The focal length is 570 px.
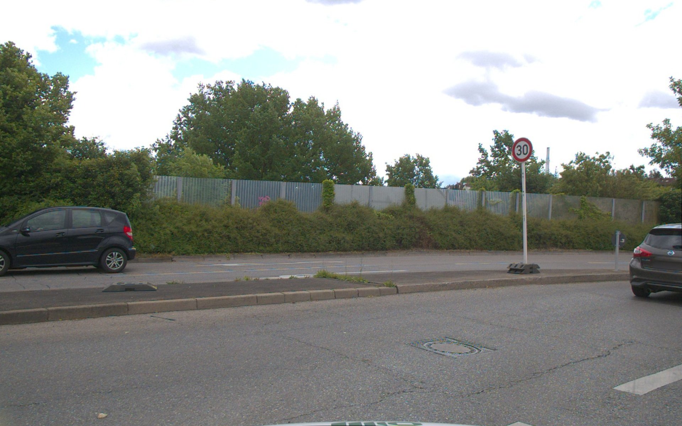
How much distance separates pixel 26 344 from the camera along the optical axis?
6.36 m

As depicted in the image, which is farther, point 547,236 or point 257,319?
point 547,236

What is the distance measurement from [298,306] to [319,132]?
36.5 meters

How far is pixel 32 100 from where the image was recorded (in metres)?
18.5

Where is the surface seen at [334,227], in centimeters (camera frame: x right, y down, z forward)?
(-48, 64, 2209)

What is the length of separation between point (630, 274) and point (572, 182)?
2118 centimetres

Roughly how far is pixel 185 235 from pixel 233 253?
1.70m

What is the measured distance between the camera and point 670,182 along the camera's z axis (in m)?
36.4

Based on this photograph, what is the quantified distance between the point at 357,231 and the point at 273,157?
850 inches

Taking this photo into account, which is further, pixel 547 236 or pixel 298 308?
pixel 547 236

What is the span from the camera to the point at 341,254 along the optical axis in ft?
69.3

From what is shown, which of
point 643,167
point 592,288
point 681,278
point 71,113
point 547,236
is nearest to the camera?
point 681,278

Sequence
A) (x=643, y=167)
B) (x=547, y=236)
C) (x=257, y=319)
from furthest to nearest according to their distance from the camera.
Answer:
(x=643, y=167)
(x=547, y=236)
(x=257, y=319)

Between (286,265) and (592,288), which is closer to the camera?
(592,288)

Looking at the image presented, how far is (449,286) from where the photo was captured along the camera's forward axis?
11592 millimetres

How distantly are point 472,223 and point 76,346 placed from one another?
20.7 m

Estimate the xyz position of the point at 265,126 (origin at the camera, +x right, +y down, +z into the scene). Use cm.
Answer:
(-596, -584, 4240)

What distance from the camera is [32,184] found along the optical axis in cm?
1783

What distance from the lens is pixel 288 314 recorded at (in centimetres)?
856

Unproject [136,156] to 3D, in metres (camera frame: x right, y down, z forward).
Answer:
(-6.83, -1.66, 18.63)

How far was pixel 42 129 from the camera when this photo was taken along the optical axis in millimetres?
17300

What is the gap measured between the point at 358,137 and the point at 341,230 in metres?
23.8

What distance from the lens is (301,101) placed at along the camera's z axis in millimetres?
49943
